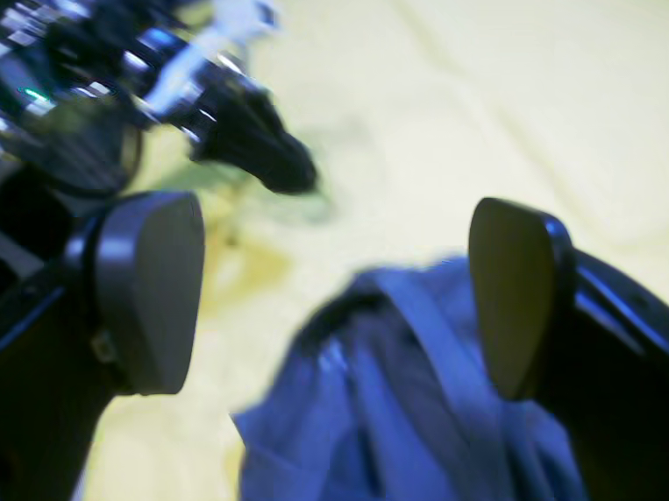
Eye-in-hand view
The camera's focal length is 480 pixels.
The 3D distance between the spot at (285, 116) and the T-shirt @ (401, 453) comes to 34.6cm.
The spot at (285, 116) is farther from the camera than the spot at (181, 81) by 17.1cm.
Looking through the camera, the T-shirt @ (401, 453) is about 25.6cm away.
